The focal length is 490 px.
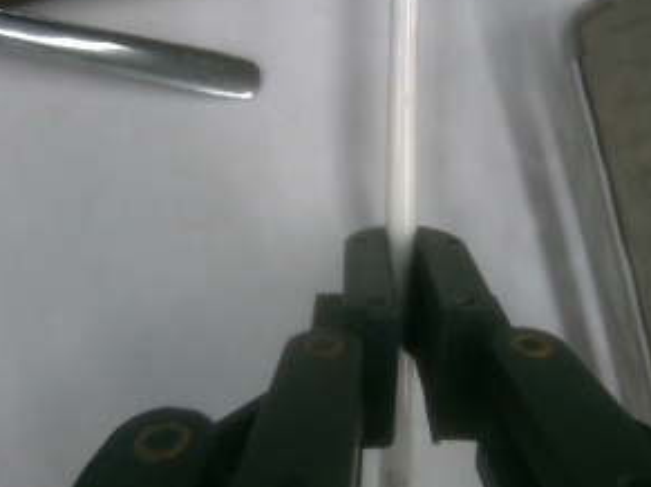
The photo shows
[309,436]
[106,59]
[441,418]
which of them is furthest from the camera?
[106,59]

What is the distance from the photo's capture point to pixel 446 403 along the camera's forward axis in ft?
0.24

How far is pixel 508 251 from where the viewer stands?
5.15 inches

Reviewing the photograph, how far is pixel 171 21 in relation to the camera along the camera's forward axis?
0.12 m

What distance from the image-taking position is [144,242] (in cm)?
12.5

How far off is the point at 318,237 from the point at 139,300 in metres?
0.05

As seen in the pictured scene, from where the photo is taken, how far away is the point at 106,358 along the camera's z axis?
4.99 inches

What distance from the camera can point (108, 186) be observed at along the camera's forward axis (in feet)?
0.41

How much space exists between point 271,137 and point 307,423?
86 millimetres

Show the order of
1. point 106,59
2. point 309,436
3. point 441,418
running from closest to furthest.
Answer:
point 309,436 → point 441,418 → point 106,59

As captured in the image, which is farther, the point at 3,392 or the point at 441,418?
the point at 3,392

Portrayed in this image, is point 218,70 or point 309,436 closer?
point 309,436

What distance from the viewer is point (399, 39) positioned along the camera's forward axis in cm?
9.6

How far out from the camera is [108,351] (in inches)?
4.98

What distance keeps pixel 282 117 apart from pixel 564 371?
0.299 ft

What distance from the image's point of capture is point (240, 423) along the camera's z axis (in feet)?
0.21

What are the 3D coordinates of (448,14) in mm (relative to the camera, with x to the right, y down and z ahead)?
(33, -61, 126)

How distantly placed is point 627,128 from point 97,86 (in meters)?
0.13

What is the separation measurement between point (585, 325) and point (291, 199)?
0.09m

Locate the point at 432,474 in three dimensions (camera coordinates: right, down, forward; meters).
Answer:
(0.028, 0.060, 0.126)

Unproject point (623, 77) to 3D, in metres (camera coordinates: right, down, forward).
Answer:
(0.072, -0.040, 0.112)

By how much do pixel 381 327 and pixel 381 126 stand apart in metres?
0.07

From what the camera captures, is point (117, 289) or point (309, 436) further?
point (117, 289)
